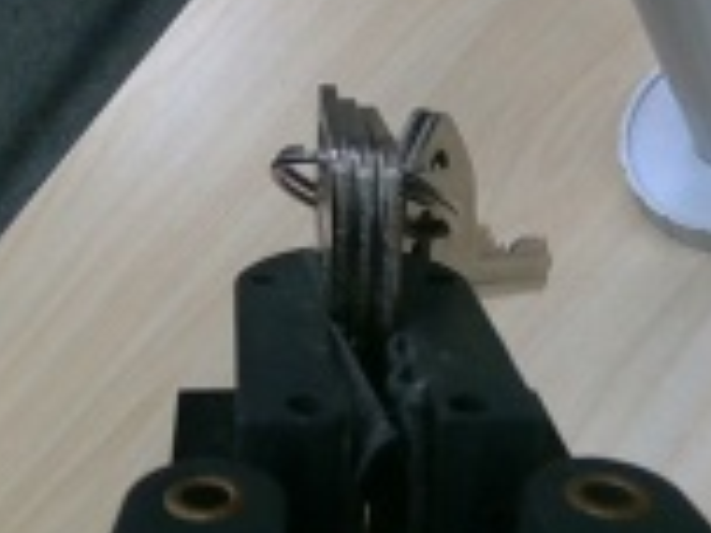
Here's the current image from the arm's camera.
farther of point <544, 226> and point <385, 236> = point <544, 226>
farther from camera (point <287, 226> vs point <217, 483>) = point <287, 226>
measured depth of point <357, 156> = 9.8 centimeters
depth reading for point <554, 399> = 29.0 centimeters
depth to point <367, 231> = 9.7 centimeters
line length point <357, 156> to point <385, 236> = 0.8 centimeters
